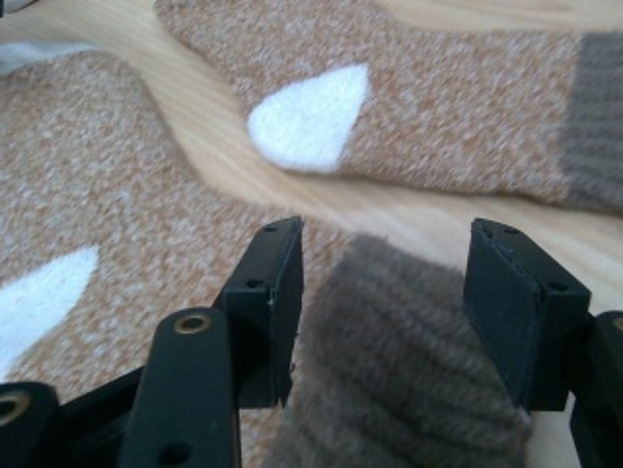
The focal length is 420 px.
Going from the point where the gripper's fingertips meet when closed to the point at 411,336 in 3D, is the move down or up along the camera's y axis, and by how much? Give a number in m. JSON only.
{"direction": "down", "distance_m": 0.019}

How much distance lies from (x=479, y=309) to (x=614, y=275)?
0.071 meters

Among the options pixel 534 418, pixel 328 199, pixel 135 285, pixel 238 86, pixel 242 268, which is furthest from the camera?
pixel 238 86

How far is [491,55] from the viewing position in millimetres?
172

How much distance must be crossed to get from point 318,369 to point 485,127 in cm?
10.9

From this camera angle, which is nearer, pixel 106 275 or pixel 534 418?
pixel 534 418

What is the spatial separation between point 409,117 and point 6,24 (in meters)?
0.297

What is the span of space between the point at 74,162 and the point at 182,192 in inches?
2.29

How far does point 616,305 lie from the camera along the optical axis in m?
0.123

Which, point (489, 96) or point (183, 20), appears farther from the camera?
point (183, 20)

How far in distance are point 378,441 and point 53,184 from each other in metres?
0.169

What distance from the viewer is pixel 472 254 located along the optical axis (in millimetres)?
95

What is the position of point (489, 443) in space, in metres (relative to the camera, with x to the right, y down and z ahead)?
(0.046, 0.054, 0.105)

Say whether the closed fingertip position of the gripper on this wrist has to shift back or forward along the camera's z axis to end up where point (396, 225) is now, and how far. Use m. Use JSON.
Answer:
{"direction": "forward", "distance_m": 0.042}

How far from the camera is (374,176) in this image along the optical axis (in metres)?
0.154

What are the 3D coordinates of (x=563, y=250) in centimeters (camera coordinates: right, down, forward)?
(8.5, 0.6, 13.5)

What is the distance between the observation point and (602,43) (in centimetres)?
15.9

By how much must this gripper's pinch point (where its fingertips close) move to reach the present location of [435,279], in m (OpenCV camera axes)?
(0.018, 0.007, 0.009)

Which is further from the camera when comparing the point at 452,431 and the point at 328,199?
the point at 328,199

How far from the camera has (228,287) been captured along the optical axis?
0.239ft

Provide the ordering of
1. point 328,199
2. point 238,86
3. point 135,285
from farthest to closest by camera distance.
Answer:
point 238,86 → point 328,199 → point 135,285

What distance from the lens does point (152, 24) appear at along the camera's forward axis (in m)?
0.267

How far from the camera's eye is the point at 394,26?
199 mm

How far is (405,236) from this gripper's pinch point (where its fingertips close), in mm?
43

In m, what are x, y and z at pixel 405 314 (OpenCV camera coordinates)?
(0.027, 0.023, 0.120)

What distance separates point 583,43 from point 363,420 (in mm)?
169

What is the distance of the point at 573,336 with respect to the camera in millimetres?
67
